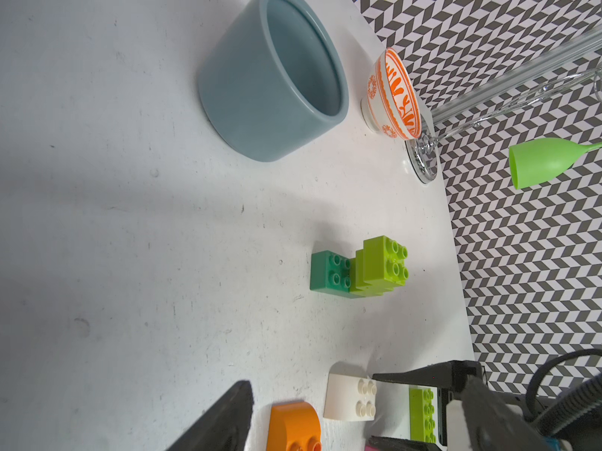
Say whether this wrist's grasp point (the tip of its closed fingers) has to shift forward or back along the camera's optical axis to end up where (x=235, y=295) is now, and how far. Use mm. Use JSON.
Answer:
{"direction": "forward", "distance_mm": 87}

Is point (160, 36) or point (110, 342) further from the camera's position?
point (160, 36)

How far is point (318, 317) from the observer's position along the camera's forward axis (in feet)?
0.737

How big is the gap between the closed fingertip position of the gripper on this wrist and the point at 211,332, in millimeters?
99

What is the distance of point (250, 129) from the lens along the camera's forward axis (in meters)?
0.179

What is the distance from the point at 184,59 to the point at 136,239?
0.119 meters

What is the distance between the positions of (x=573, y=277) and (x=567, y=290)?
3.0cm

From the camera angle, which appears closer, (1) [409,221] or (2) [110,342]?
(2) [110,342]

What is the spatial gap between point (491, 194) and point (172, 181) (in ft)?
2.487

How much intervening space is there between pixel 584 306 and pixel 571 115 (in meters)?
0.428

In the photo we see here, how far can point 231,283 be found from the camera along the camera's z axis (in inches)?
6.94

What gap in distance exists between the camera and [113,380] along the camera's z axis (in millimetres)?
128

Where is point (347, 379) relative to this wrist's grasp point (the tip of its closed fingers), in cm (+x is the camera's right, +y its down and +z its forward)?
(2.5, 7.4, 12.5)

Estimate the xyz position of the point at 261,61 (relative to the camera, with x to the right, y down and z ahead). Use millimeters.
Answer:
(-19, -83, 149)

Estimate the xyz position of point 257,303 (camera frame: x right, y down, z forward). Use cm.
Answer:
(-2.9, 5.3, 18.6)

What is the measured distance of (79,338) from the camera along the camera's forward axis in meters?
0.125

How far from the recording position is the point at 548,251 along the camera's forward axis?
1.710 feet

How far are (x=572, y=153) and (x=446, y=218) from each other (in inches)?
10.91

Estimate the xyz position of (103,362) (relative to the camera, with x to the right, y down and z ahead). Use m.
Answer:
(-0.087, 0.058, 0.127)

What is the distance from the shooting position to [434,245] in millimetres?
506

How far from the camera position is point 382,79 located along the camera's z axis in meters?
0.321

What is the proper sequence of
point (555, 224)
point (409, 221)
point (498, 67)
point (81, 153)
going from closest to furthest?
point (81, 153) → point (409, 221) → point (555, 224) → point (498, 67)

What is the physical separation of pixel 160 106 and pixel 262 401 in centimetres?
18.7

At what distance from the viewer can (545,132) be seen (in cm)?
55.0

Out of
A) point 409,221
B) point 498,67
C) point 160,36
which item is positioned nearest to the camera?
point 160,36

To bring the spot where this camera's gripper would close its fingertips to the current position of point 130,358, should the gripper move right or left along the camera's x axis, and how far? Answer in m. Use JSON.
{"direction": "left", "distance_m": 0.097}
